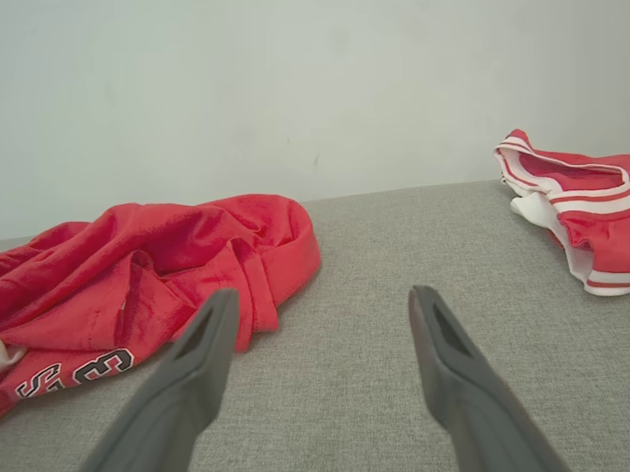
Comparing the spot at pixel 507,291 and the spot at pixel 472,130, the smaller distance from the camera belongs to the spot at pixel 507,291.
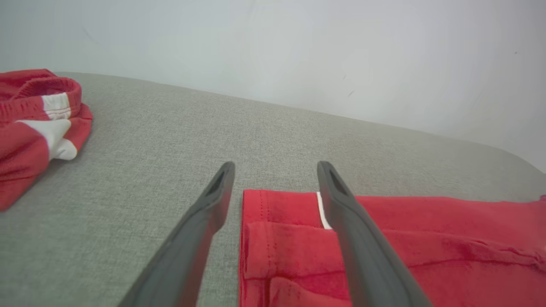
Comparing the spot at pixel 293,94 and the spot at pixel 137,228, the smaller distance from the camera belongs to the spot at pixel 137,228.
